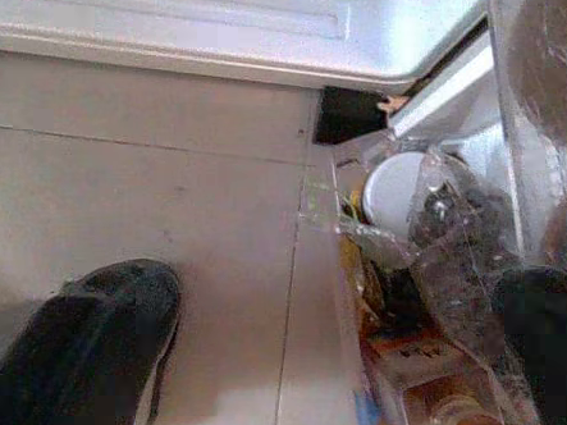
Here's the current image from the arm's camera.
the tiled floor at (146, 181) depth estimate	593 millimetres
pixel (158, 232) distance from lens	594 millimetres
pixel (305, 87) distance from lens	596 millimetres
